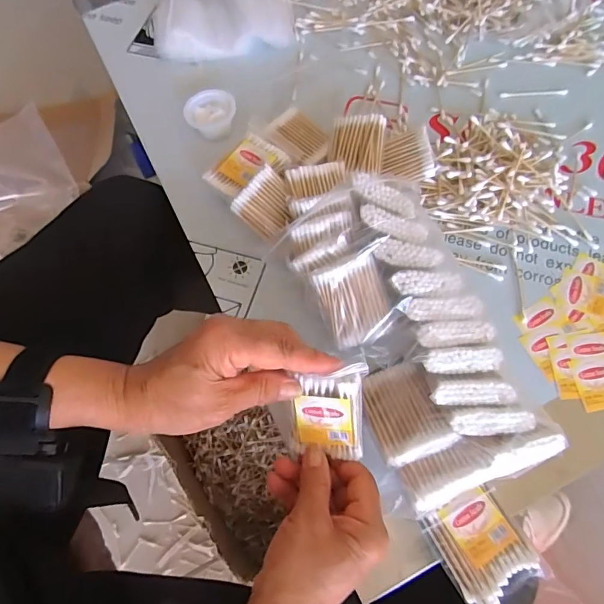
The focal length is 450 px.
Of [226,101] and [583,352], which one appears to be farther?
[226,101]

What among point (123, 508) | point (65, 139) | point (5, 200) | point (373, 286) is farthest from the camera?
point (65, 139)

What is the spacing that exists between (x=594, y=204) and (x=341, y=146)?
10.05 inches

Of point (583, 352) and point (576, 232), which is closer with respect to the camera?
point (583, 352)

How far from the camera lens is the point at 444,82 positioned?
50.0cm

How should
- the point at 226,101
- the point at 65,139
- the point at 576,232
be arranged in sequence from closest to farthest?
the point at 576,232
the point at 226,101
the point at 65,139

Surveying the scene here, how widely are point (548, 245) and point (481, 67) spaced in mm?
231

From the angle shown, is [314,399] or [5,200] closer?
[314,399]

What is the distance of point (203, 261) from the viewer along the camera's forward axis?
1.449ft

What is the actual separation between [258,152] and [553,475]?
382 millimetres

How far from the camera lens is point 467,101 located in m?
0.493

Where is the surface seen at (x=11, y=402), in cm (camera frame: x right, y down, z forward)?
(-16.8, 5.8, 25.9)

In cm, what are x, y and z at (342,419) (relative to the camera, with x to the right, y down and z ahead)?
(2.8, 8.2, 31.1)

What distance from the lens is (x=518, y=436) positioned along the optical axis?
30.7 centimetres

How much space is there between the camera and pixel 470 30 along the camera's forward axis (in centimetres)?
52.3

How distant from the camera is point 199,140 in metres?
0.479

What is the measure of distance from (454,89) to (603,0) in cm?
23.1

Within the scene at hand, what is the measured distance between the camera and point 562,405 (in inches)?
14.59

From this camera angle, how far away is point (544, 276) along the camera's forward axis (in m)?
0.415

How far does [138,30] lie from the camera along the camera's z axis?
574mm

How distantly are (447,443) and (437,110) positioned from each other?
35.6cm

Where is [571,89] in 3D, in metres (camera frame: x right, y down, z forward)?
(0.296, -0.233, 0.491)

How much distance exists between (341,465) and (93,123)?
1.140 metres
